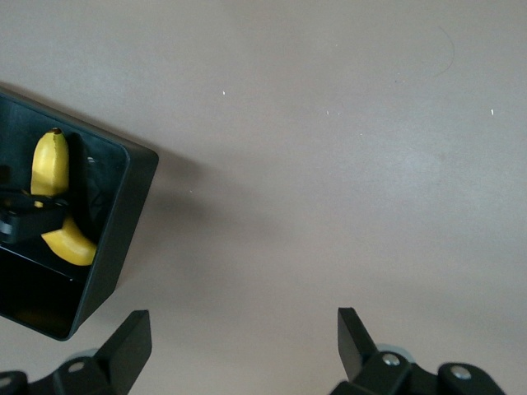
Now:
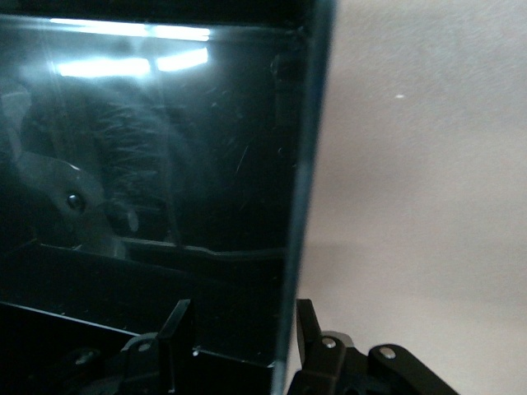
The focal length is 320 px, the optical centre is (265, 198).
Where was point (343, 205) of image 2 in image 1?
[162, 219]
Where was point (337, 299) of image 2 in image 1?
[152, 261]
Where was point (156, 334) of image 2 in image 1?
on the gripper
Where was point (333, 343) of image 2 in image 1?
on the gripper
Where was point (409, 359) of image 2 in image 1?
on the gripper
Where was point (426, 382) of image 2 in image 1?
on the gripper
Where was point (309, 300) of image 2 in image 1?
on the gripper
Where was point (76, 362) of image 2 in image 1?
on the gripper
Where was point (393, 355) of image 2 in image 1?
on the gripper
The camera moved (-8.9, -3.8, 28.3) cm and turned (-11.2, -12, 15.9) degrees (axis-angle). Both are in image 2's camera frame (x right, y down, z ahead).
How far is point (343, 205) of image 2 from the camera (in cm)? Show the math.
Same point in image 1: (162, 219)
Lens distortion: small
Corrected for the turn = (162, 219) rotated by (11.2, 12, -15.9) degrees = (232, 175)
Disparity in x = 232 - 343 = -111 px
Pixels from centre = 232 - 265 = -33 px
Depth = (focal length * move right - pixels from centre * move ahead) / disparity = (320 * (-8.9) - (-33) * 28.3) / (-111) = (-2848 - (-933.9)) / (-111) = -1914.1 / (-111) = 17.2 cm
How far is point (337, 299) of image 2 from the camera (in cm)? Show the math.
Same point in image 1: (152, 261)
Lens distortion: small
Corrected for the turn = (152, 261) rotated by (11.2, 12, -15.9) degrees = (236, 214)
Disparity in x = 236 - 337 = -101 px
Pixels from centre = 236 - 265 = -29 px
Depth = (focal length * move right - pixels from centre * move ahead) / disparity = (320 * (-8.9) - (-29) * 28.3) / (-101) = (-2848 - (-820.7)) / (-101) = -2027.3 / (-101) = 20.1 cm
